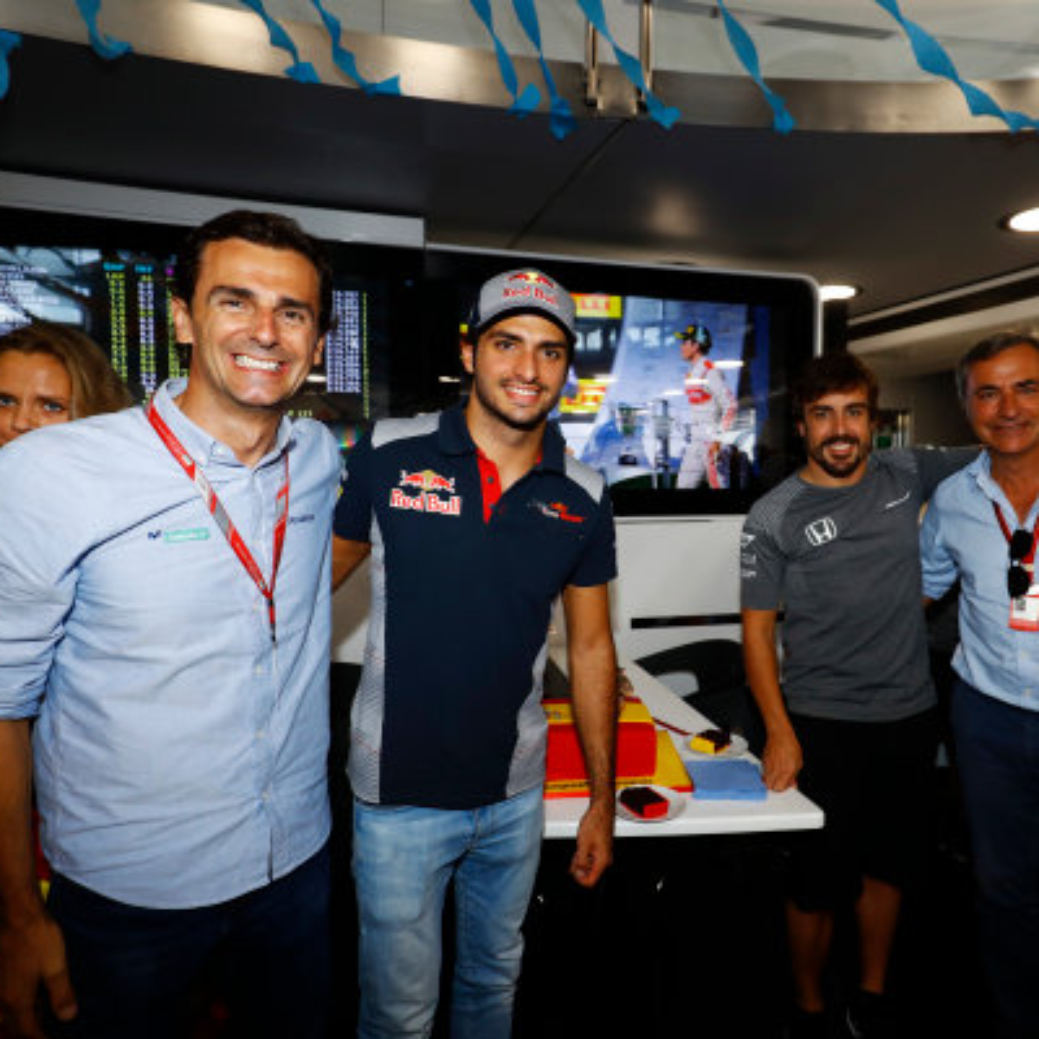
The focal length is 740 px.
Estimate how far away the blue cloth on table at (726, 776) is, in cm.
184.9
